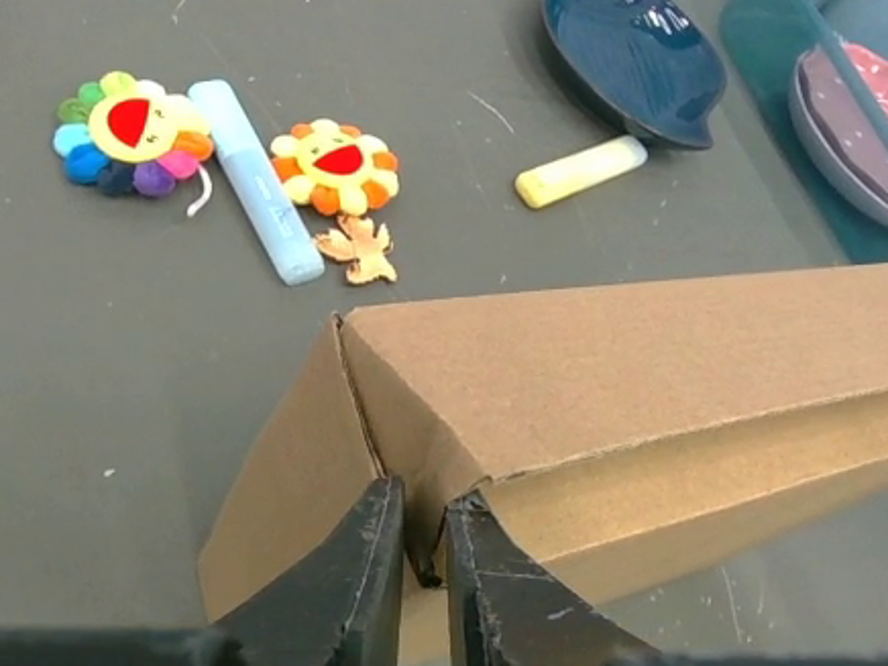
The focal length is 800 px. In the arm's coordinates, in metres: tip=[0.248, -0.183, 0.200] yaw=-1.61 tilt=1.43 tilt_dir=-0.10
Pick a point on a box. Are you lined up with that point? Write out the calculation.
Box: at (642, 430)
Going straight down, the gripper lands at: (420, 499)
Gap right in the image ≈ 0.038 m
Gap up in the image ≈ 0.012 m
Image right, in the arm's axes = (cos(yaw), sin(yaw)) = (cos(-1.61), sin(-1.61)) = (-0.039, -0.999)
Image up, in the arm's axes = (-sin(yaw), cos(yaw)) = (0.999, -0.039)
Move = gap right * image right + gap up * image up = 0.038 * (-0.039, -0.999) + 0.012 * (0.999, -0.039) = (0.011, -0.038) m
New position = tip + move = (0.248, -0.183) + (0.011, -0.038) = (0.259, -0.221) m
Length of the move = sqrt(0.011^2 + (-0.038)^2) = 0.040 m
Lined up (within 0.02 m)? 0.040 >= 0.02, so no
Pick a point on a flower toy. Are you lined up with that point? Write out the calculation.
Flower toy: at (127, 139)
Going straight down, the gripper lands at: (420, 499)
Gap right in the image ≈ -0.082 m
Gap up in the image ≈ 0.232 m
Image right, in the arm's axes = (cos(yaw), sin(yaw)) = (cos(-1.61), sin(-1.61)) = (-0.039, -0.999)
Image up, in the arm's axes = (-sin(yaw), cos(yaw)) = (0.999, -0.039)
Move = gap right * image right + gap up * image up = -0.082 * (-0.039, -0.999) + 0.232 * (0.999, -0.039) = (0.235, 0.073) m
New position = tip + move = (0.248, -0.183) + (0.235, 0.073) = (0.483, -0.110) m
Length of the move = sqrt(0.235^2 + 0.073^2) = 0.246 m
Lined up (within 0.02 m)? 0.246 >= 0.02, so no
